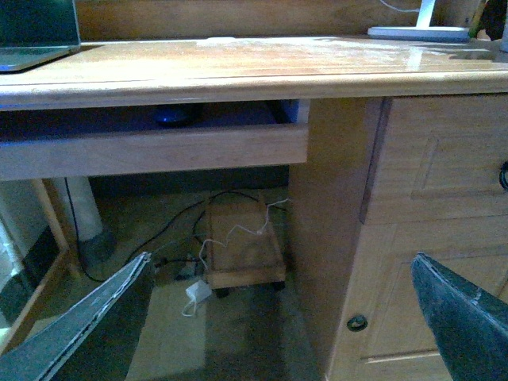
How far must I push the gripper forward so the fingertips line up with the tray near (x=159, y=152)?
It's 26 centimeters.
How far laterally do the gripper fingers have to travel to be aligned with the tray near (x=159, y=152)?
Looks like 12 centimeters to the left.
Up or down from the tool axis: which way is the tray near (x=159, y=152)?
Move down.
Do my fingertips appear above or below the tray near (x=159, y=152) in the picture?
In the picture, the fingertips are below the tray near (x=159, y=152).
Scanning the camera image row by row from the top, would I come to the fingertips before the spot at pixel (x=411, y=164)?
No.
